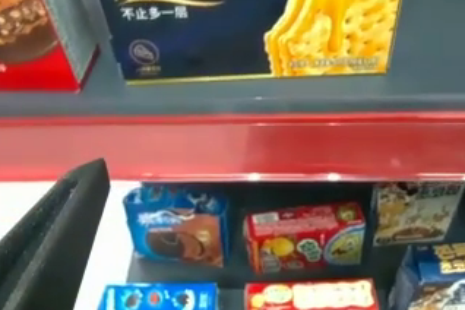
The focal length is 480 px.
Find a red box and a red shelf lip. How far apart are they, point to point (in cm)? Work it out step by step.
Red box: pixel (300, 237), depth ≈ 59.2 cm
Red shelf lip: pixel (351, 145), depth ≈ 27.1 cm
Gap across the image ≈ 7.3 cm
Depth gap = 59.2 - 27.1 = 32.1 cm
Total distance = √(gap across the image² + depth gap²) = √(7.3² + 32.1²) = 32.9 cm
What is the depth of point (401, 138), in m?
0.268
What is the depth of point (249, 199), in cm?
61.1
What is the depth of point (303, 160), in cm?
27.5
